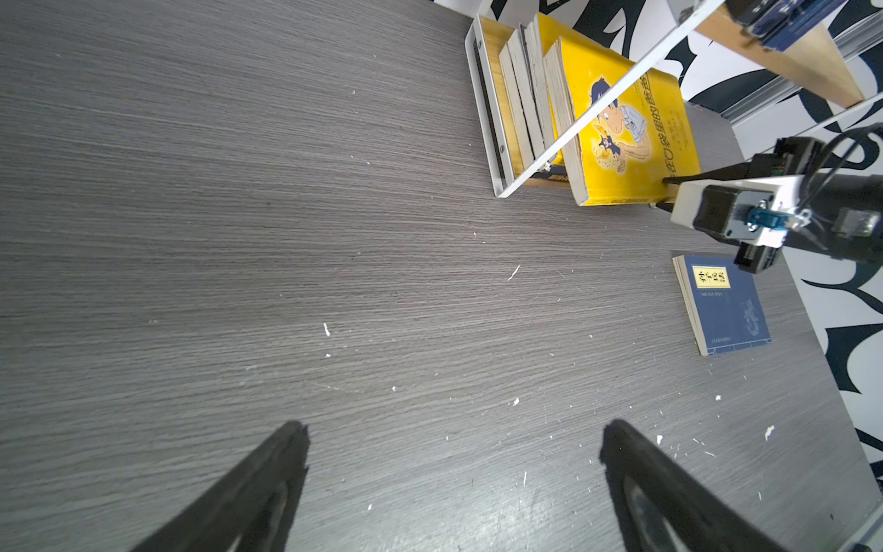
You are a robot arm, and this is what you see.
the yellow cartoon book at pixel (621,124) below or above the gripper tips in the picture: above
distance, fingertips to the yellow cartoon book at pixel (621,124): 336 mm
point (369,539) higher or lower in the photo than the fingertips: lower
